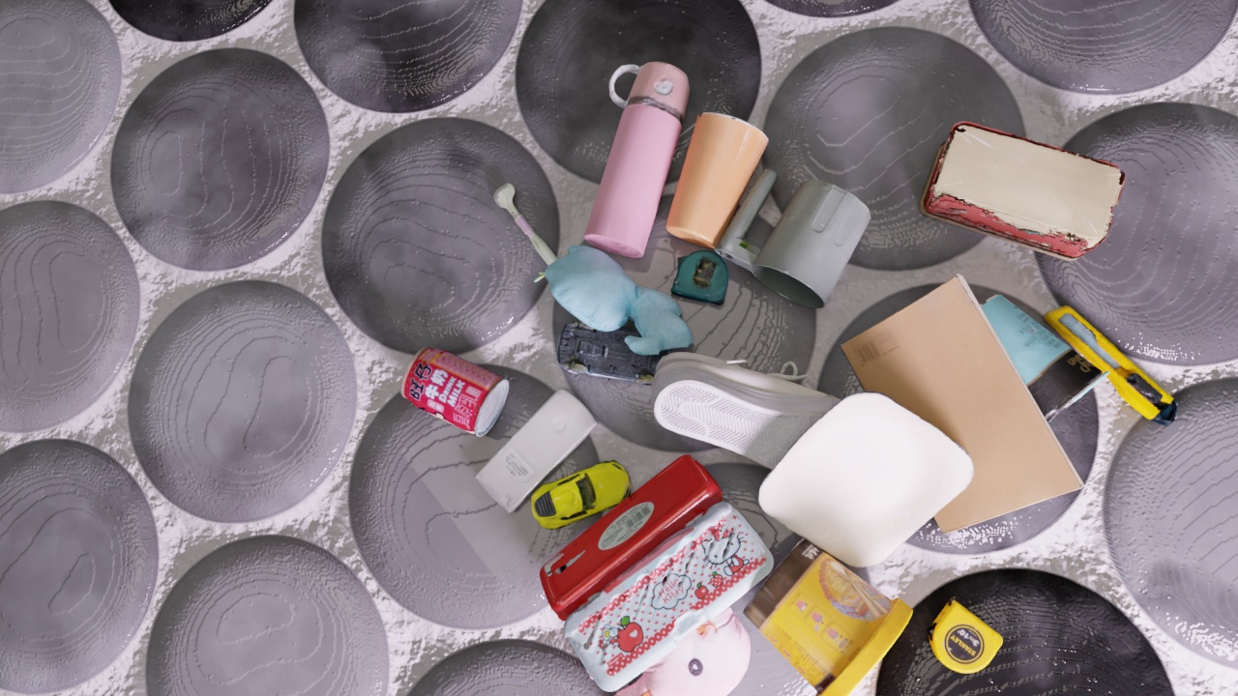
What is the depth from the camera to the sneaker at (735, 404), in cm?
87.5
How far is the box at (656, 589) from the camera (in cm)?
84.3
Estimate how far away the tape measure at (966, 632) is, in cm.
83.6
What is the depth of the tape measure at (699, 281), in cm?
92.4
